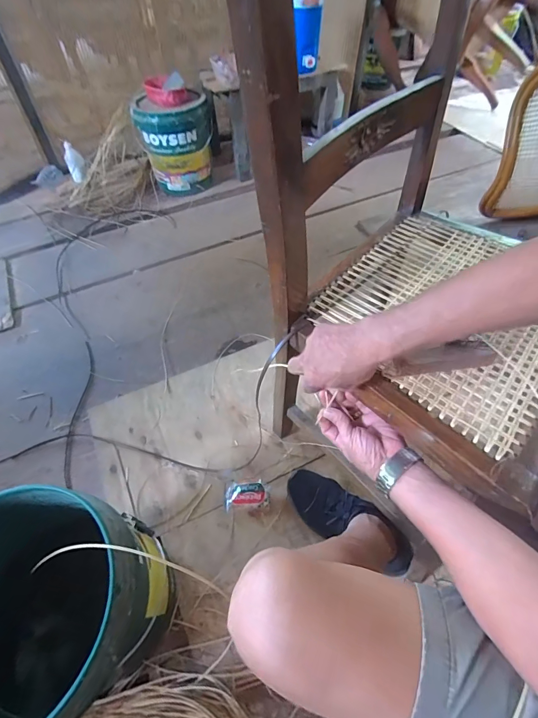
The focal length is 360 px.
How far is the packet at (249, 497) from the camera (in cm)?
81.7
